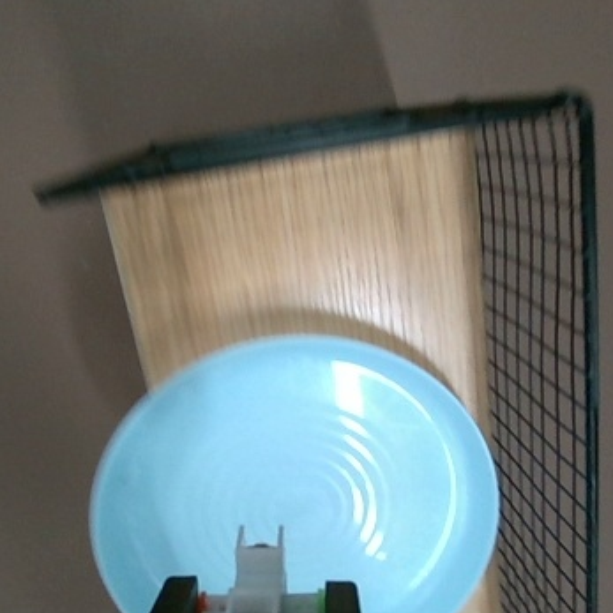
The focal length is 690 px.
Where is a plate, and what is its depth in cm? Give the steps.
Location: (325, 438)
Edges: (97, 469), (497, 504)
Apparent size = sqrt((497 - 97)^2 + (504 - 469)^2) = 402 px
Real size ≈ 18.0 cm
Distance = focal length * real size / apparent size = 690 * 18.0 / 402 = 30.9 cm
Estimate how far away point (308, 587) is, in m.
0.340
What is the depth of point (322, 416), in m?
0.308
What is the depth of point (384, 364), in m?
0.294
